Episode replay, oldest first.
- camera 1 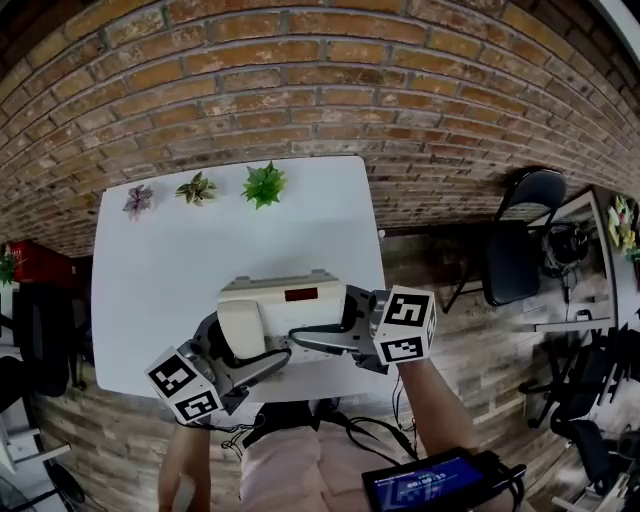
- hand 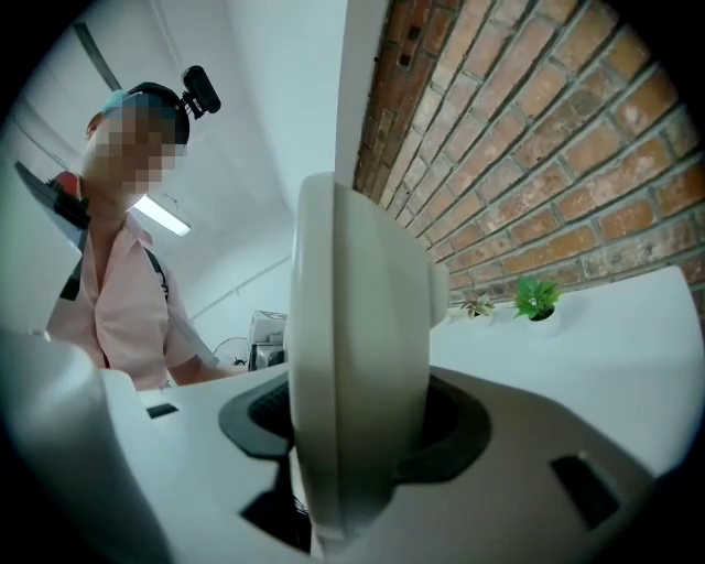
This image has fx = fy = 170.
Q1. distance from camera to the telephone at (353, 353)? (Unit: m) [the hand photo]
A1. Around 0.06 metres

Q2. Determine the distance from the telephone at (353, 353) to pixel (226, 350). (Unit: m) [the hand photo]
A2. Around 2.90 metres

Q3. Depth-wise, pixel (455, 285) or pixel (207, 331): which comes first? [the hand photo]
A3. Pixel (455, 285)

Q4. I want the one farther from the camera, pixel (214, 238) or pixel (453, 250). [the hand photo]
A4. Pixel (214, 238)

